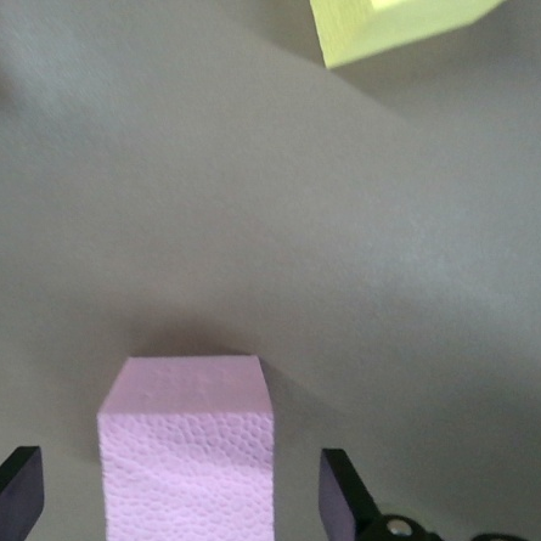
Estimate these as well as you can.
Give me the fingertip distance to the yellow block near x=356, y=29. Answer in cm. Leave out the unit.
16.2
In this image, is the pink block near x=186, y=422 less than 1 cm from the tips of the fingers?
nope
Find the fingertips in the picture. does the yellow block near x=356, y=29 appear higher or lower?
higher
